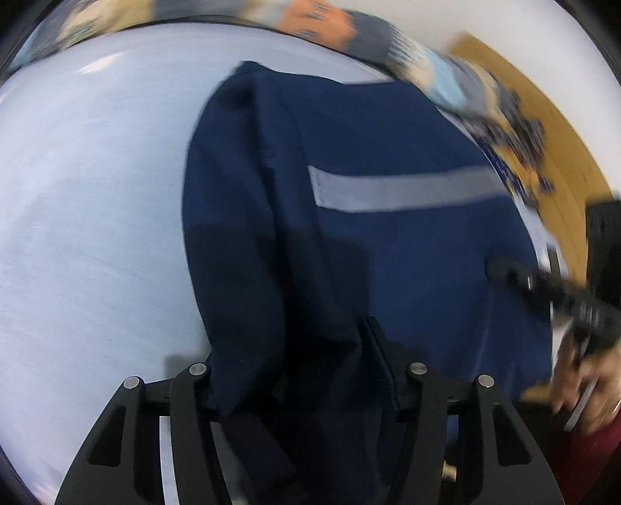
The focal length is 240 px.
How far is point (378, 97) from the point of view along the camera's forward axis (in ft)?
0.629

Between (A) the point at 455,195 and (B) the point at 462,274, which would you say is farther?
(A) the point at 455,195

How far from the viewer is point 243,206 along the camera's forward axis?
0.340ft

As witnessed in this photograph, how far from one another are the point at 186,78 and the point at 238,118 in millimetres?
209

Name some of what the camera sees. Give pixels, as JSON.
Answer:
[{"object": "pale blue bedsheet", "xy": [89, 218]}]

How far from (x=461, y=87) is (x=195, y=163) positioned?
862 mm

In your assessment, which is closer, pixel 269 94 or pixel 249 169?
pixel 249 169

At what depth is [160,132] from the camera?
160 millimetres

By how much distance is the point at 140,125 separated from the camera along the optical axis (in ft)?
0.507

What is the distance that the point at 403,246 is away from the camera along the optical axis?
148 millimetres

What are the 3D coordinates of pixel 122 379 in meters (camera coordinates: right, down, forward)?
(-0.097, 0.061, 0.084)

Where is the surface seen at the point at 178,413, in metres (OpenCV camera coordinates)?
(-0.036, 0.041, 0.048)

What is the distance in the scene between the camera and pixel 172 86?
0.640 ft

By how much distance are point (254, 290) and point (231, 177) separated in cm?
5.6

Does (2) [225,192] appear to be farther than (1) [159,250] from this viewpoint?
No

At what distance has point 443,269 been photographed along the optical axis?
0.154m

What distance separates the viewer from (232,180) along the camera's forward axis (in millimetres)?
106

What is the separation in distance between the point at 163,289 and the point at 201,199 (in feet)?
0.187
